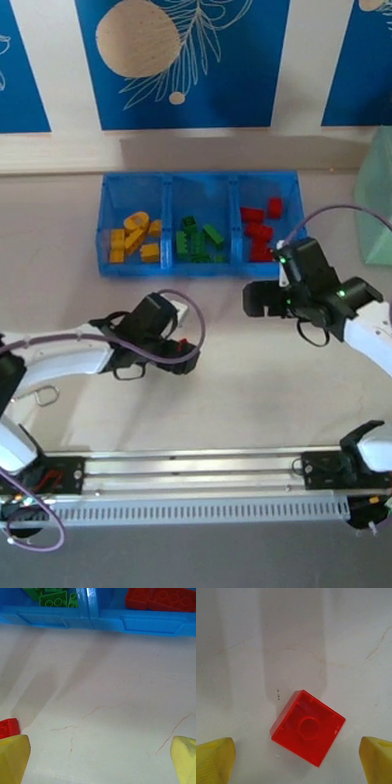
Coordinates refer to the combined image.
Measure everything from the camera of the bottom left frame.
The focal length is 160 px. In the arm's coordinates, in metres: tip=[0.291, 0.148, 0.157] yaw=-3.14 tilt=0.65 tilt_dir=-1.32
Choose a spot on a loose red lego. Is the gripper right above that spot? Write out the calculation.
Loose red lego: at (5, 729)
Spot straight below the gripper: (118, 724)
Error right in the image ≈ -0.171 m
Error up in the image ≈ -0.009 m
Image right, in the arm's axes = (cos(yaw), sin(yaw)) = (cos(-3.14), sin(-3.14)) = (-1.000, -0.002)
Image up, in the arm's axes = (-sin(yaw), cos(yaw)) = (0.002, -1.000)
Move = error right × image right + error up × image up = -0.171 × (-1.000, -0.002) + (-0.009) × (0.002, -1.000) = (0.171, 0.009) m
Goal = tip + move = (0.291, 0.148) + (0.171, 0.009) = (0.462, 0.157) m
Distance to move = √(0.171² + 0.009²) = 0.171 m
Lined up (within 0.02 m)? 0.171 ≥ 0.02, so no
